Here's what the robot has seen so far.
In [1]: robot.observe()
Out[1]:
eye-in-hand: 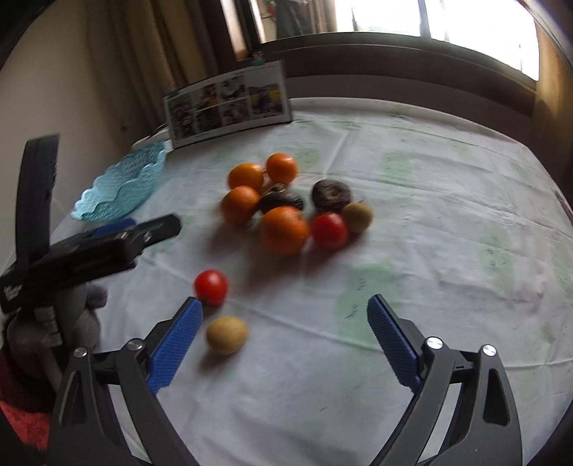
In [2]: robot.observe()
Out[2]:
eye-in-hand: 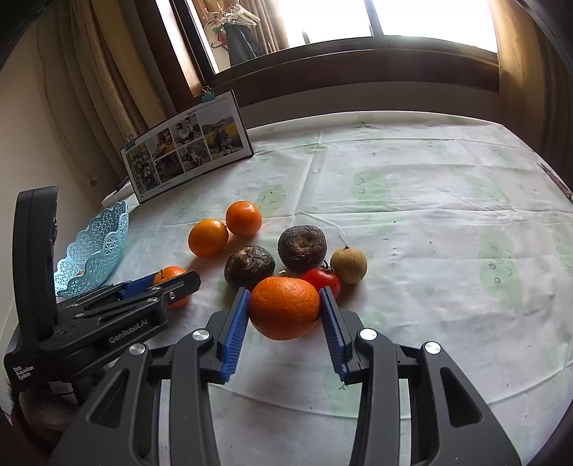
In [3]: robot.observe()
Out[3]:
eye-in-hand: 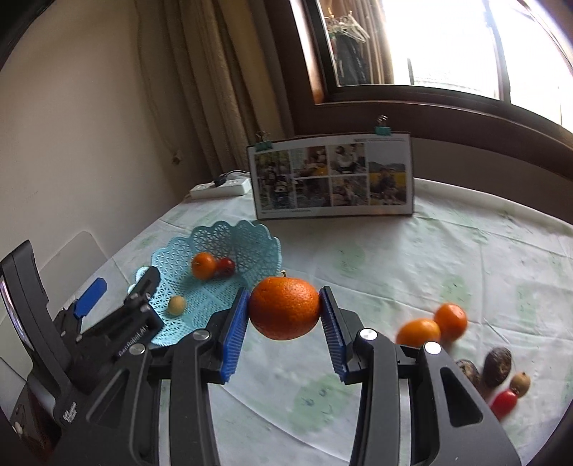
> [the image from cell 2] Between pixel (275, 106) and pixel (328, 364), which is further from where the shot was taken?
pixel (275, 106)
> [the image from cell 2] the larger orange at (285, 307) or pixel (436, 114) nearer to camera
the larger orange at (285, 307)
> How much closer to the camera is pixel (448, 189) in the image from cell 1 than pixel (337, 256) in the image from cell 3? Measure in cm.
10.7 cm
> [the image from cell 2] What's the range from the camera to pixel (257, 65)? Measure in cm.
65.2 cm
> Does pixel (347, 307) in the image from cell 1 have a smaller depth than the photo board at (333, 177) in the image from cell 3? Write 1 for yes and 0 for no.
1
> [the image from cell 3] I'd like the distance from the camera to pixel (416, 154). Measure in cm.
57.7 cm
